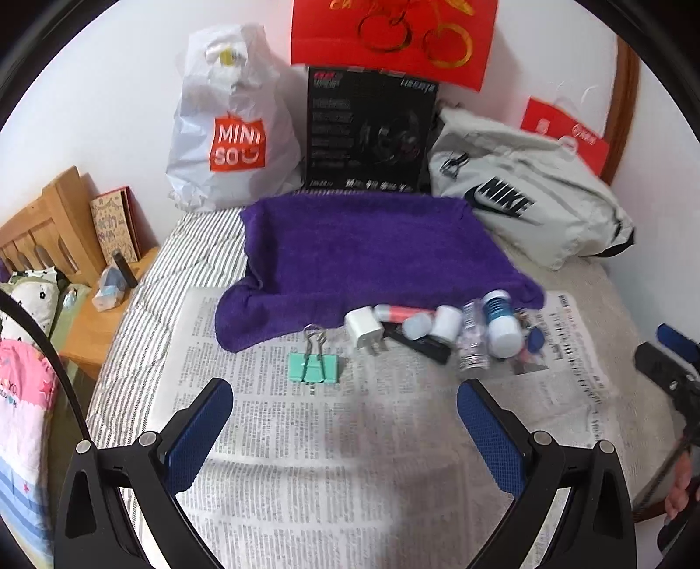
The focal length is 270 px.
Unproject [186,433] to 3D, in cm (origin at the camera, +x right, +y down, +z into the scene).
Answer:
(-5.0, 4.1, 6.7)

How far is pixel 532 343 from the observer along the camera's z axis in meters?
0.231

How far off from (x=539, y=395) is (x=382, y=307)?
0.201m

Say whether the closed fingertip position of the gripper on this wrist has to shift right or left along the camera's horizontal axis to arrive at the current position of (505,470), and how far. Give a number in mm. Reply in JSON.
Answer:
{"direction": "right", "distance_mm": 50}

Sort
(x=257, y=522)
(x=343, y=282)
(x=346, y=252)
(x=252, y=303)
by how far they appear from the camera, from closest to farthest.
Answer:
(x=257, y=522)
(x=252, y=303)
(x=343, y=282)
(x=346, y=252)

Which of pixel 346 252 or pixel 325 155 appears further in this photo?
pixel 325 155

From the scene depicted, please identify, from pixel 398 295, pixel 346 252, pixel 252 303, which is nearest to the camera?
pixel 252 303

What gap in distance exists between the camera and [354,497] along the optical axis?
159 mm

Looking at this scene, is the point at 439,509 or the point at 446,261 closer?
the point at 439,509

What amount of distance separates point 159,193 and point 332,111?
479mm

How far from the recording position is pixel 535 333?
23.7 cm

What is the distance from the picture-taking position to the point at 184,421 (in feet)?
0.233

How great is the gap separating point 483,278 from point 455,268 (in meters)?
0.042

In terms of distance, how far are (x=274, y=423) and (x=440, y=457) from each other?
0.139 metres

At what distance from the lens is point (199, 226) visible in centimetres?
37.9

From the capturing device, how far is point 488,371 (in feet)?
0.800

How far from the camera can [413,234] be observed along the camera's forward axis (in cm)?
37.9

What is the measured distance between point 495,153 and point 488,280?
23.9 centimetres

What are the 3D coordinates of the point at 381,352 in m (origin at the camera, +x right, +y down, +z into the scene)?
(0.035, 0.048, 0.256)

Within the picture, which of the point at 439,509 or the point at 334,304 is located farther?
the point at 334,304

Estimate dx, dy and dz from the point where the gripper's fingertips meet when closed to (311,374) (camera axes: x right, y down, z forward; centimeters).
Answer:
(-3.0, 2.7, 9.9)

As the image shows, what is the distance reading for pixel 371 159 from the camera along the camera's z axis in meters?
0.414

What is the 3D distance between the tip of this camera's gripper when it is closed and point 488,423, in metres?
0.073

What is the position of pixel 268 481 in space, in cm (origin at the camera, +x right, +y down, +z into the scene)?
(-5.7, 13.1, 16.1)

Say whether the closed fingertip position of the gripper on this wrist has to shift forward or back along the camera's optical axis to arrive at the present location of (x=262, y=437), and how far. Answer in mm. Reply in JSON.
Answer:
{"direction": "forward", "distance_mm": 61}

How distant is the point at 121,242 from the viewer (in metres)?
0.530

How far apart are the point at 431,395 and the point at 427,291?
0.102 m
